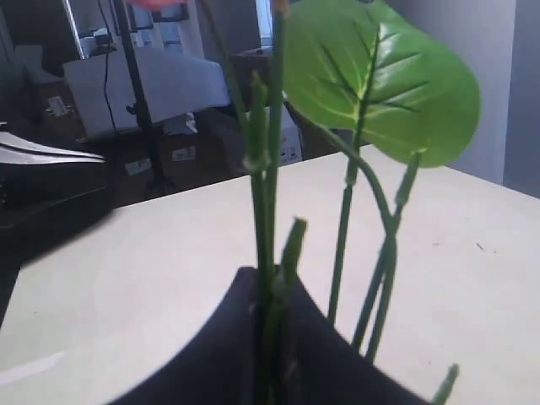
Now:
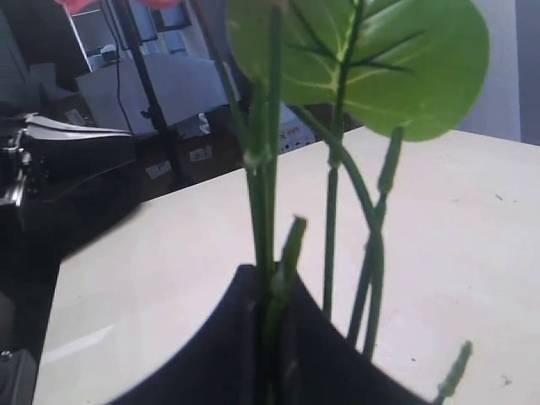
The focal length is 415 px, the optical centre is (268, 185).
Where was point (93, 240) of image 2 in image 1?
[56, 248]
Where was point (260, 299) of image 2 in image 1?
on the gripper
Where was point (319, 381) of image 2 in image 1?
on the gripper
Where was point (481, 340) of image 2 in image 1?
out of view
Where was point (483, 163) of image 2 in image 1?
[465, 217]
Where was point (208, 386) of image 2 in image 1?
on the gripper
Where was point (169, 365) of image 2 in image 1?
on the gripper
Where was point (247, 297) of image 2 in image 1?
on the gripper
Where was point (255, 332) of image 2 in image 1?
on the gripper
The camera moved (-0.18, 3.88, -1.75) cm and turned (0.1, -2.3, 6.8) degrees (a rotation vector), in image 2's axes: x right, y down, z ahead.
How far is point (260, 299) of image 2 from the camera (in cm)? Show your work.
In image 1: it moves with the camera, so can't triangulate
Estimated depth ≈ 9.5 cm
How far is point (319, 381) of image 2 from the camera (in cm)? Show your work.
In image 1: it moves with the camera, so can't triangulate
Estimated depth ≈ 6.5 cm
